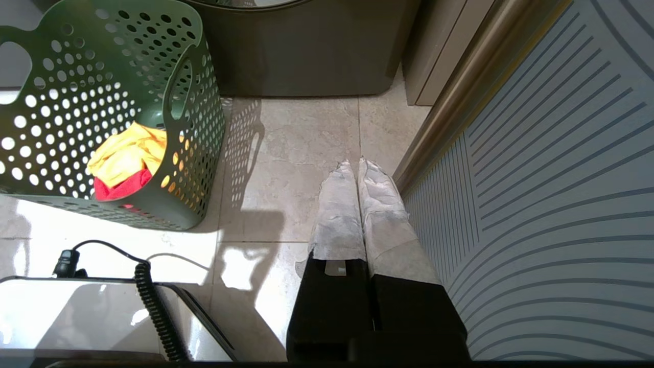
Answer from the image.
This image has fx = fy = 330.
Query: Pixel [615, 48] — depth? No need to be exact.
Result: About 0.18 meters.
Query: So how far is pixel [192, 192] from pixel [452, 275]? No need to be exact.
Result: About 0.49 meters.
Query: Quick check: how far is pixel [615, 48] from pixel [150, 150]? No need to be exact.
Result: About 0.64 meters.
